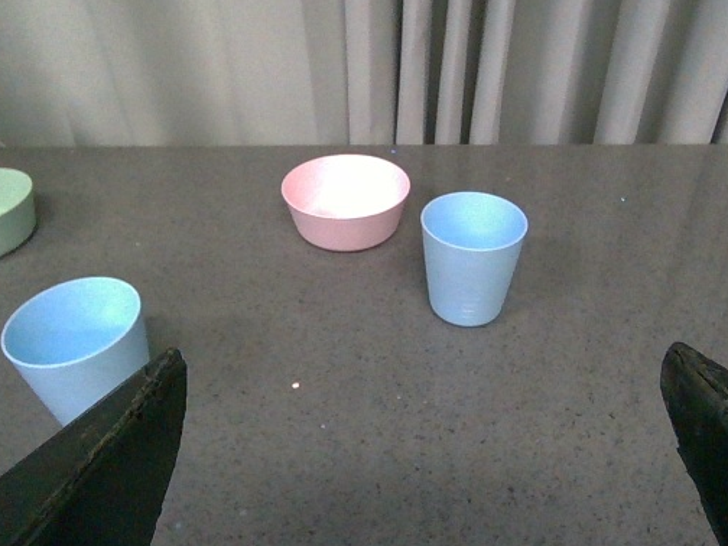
(1) The cup at (x=475, y=231): how far in front of the fingers, along the direction the hand points (m)?
Solution: 0.320 m.
(2) left/right distance from the fingertips to the cup at (x=475, y=231)
[m]
Solution: Right: 0.071 m.
